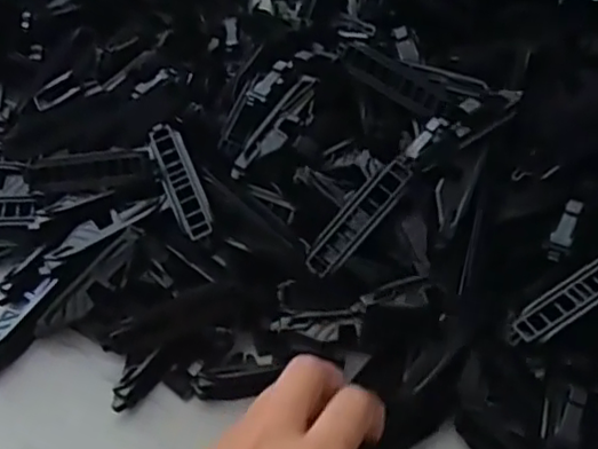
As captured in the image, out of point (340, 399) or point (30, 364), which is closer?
point (340, 399)

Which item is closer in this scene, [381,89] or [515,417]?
[515,417]

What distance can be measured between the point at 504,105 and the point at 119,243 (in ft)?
0.734

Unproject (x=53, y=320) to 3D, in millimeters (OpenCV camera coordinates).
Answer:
(-136, 53, 388)

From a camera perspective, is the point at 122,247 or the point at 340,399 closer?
the point at 340,399

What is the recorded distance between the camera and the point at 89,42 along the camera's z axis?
1.500 ft

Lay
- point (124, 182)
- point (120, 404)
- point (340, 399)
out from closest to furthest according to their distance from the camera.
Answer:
point (340, 399) < point (120, 404) < point (124, 182)

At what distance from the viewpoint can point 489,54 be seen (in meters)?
0.427

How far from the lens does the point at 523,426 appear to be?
0.375m

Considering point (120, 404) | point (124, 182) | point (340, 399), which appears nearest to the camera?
point (340, 399)

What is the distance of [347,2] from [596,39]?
0.554 ft

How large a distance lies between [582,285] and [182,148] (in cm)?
22.7

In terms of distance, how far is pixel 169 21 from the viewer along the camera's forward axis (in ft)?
1.771

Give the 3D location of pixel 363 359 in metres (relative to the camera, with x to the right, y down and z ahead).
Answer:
(0.036, 0.075, 0.396)

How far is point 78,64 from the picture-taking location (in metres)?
0.449

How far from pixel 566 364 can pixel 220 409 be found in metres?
0.179

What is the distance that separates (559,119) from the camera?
411 millimetres

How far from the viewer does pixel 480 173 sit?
38.7cm

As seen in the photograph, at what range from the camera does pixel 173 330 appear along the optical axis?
386 mm

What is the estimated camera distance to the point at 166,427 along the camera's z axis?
14.72 inches

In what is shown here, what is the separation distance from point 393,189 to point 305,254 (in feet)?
0.191

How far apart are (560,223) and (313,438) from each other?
0.179 m

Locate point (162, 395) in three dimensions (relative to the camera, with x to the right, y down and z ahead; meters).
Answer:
(-0.074, 0.093, 0.382)
